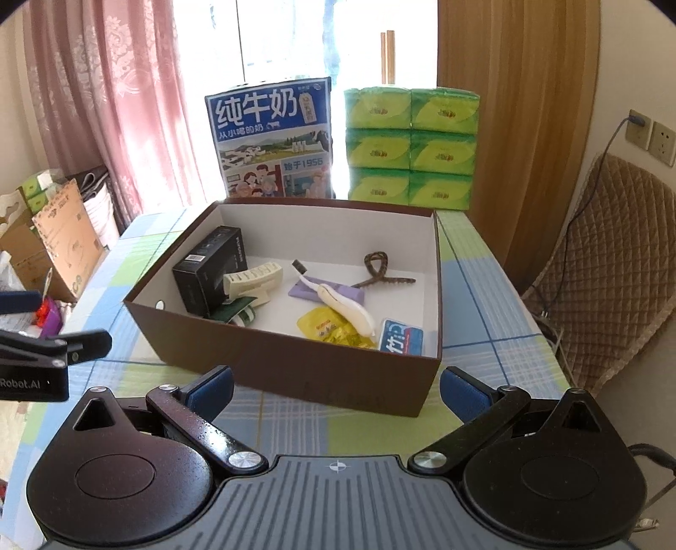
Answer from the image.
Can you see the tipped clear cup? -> Nope
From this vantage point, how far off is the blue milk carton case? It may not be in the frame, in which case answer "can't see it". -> About 51.1 cm
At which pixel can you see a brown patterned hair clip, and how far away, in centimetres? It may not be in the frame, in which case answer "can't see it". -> column 376, row 270, 47.0 cm
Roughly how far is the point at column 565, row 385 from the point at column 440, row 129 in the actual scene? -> About 47.4 cm
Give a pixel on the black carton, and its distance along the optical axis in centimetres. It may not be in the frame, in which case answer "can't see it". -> column 209, row 268, 39.5 cm
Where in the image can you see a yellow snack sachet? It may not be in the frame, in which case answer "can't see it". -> column 330, row 330
